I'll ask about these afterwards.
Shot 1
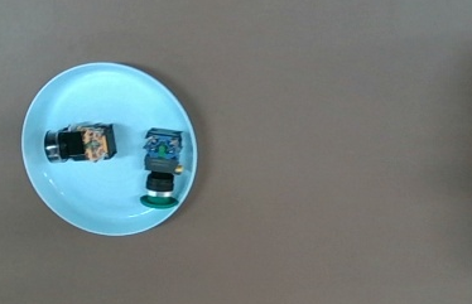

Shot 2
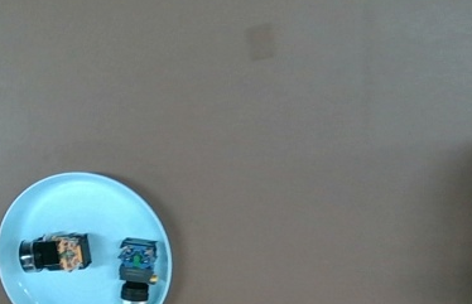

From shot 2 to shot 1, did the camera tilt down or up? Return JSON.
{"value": "down"}
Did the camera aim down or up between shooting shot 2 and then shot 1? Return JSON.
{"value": "down"}
